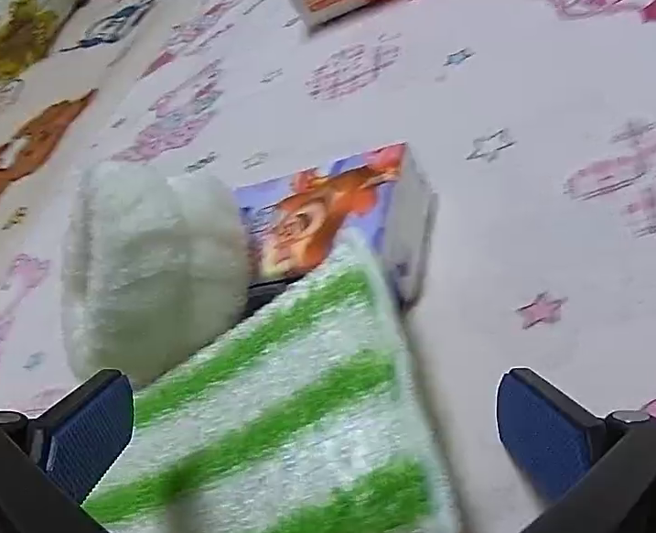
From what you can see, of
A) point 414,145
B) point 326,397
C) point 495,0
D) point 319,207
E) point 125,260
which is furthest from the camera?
point 495,0

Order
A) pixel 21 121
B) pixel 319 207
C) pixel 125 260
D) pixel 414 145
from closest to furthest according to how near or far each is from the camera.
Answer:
pixel 125 260
pixel 319 207
pixel 414 145
pixel 21 121

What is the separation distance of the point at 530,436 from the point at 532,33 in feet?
0.528

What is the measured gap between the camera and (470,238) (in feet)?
0.558

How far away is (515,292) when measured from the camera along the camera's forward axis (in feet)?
0.494

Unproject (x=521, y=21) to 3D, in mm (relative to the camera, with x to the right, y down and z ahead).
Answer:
(71, -88, 230)

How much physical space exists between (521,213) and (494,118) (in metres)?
0.046

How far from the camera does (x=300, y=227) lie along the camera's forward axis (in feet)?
0.567

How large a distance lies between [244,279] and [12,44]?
112.8 centimetres

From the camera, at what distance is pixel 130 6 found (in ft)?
3.379

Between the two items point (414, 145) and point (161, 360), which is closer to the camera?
point (161, 360)

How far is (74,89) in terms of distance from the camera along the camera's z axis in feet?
2.907

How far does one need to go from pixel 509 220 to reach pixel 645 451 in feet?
0.313

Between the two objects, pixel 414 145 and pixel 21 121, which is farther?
pixel 21 121

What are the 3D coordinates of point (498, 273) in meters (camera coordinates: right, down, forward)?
(0.040, 0.002, 0.158)

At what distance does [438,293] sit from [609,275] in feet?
0.138

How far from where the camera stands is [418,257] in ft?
0.562

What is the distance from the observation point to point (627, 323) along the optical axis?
0.129 m

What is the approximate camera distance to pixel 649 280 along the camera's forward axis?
13.2 cm

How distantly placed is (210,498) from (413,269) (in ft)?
0.248

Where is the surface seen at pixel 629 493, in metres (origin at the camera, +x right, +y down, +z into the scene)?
(0.035, 0.027, 0.071)

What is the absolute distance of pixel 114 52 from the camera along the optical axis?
90.4cm

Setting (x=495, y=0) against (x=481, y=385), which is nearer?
(x=481, y=385)
